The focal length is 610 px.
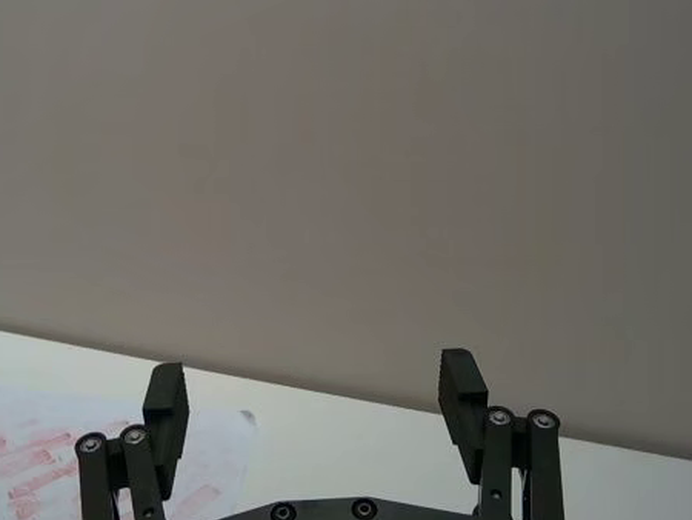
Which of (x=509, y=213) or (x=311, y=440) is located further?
(x=311, y=440)

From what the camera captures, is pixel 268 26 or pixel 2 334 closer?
pixel 268 26

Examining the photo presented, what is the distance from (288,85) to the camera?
0.363 m

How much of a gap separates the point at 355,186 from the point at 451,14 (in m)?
0.118

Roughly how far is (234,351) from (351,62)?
241mm

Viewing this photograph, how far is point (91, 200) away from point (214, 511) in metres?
0.233

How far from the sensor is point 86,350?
48.8cm

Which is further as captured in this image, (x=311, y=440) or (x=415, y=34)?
(x=311, y=440)

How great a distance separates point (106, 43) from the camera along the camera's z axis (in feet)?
1.221

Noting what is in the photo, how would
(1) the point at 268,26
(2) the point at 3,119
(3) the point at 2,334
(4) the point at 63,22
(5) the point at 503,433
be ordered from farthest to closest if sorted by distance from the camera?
(3) the point at 2,334, (2) the point at 3,119, (4) the point at 63,22, (1) the point at 268,26, (5) the point at 503,433

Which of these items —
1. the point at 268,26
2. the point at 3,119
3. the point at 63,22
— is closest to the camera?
the point at 268,26

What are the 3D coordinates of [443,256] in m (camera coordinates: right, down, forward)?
(0.062, -0.003, 0.397)

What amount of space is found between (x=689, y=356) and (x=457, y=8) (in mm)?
257

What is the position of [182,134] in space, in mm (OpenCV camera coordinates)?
(-109, -84, 393)

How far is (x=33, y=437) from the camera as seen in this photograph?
0.400 m

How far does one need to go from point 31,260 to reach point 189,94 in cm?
20.9

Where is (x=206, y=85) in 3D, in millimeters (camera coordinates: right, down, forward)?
(-88, -111, 373)

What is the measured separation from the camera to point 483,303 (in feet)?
1.339

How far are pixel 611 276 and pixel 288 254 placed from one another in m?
0.205

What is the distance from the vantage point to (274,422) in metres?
0.432

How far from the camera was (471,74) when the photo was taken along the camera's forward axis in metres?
0.339

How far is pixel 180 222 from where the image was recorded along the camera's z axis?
426mm

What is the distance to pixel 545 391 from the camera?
1.416 ft
